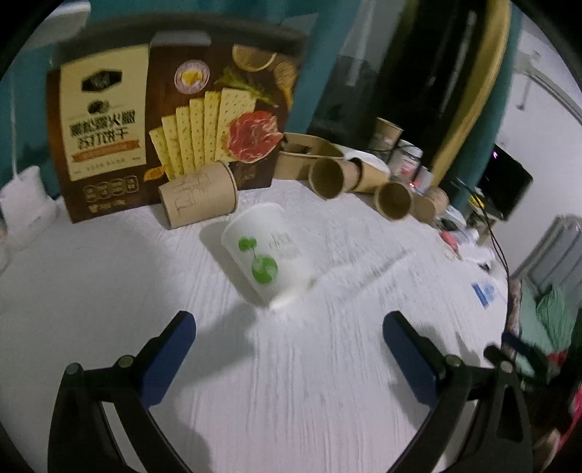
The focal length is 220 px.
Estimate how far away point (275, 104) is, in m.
0.259
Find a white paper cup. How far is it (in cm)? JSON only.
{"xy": [268, 251], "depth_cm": 18.7}
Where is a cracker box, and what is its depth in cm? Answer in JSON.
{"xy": [170, 120], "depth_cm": 20.3}
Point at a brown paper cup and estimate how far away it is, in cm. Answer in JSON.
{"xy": [199, 198], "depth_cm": 23.1}
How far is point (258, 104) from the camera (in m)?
0.247
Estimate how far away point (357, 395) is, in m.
0.165
